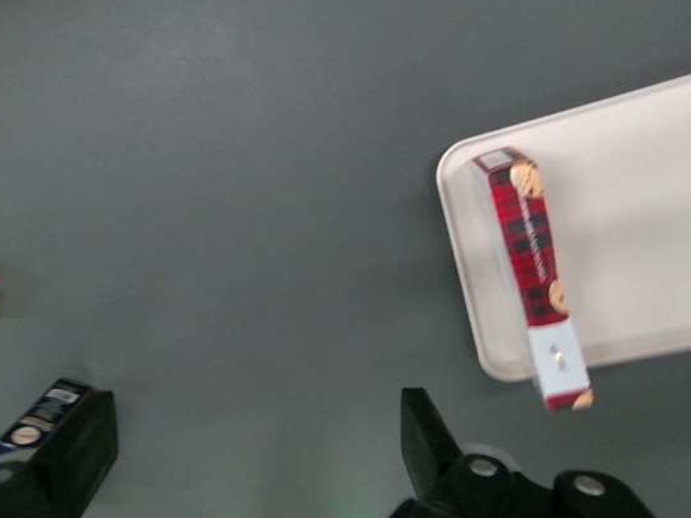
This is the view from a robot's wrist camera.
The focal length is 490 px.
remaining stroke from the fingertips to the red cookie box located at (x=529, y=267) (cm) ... 22.5
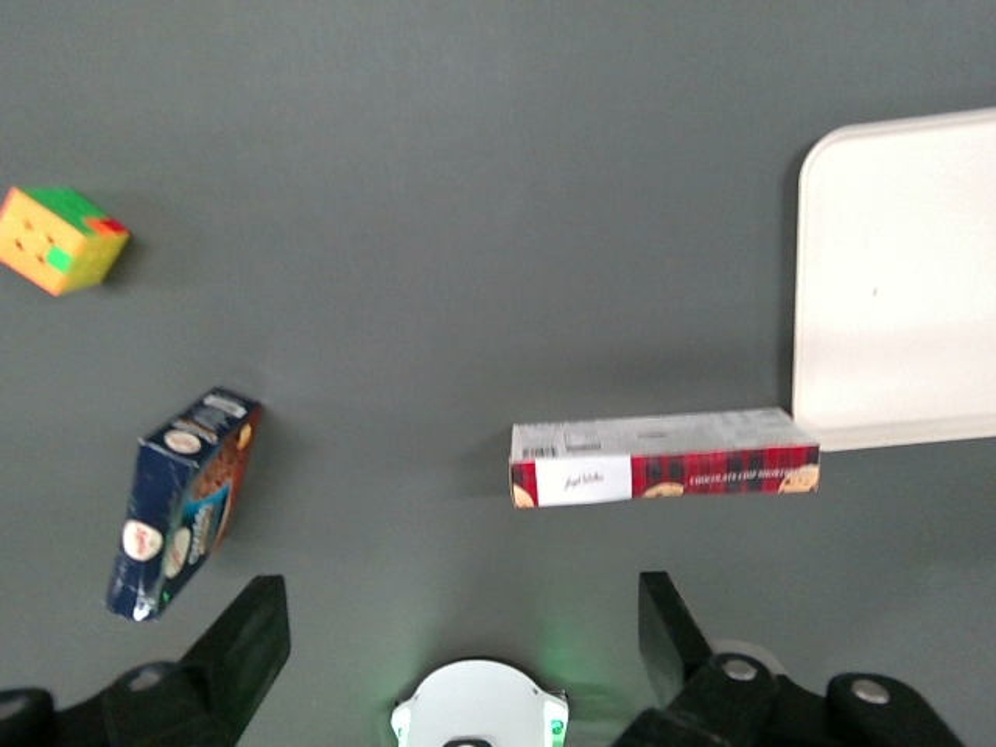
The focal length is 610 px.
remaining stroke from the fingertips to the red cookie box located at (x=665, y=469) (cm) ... 29.2
